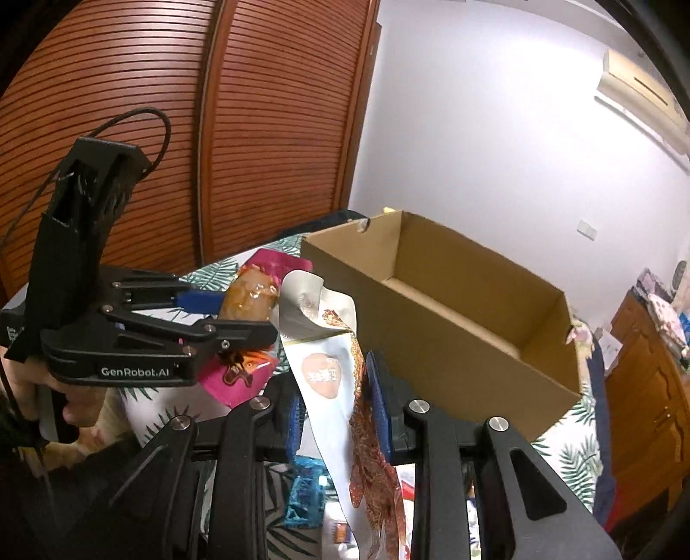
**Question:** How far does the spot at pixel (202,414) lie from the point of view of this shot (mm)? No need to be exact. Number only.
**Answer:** 206

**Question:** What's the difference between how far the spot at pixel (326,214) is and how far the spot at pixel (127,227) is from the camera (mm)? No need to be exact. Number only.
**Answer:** 699

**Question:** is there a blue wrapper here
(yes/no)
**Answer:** Yes

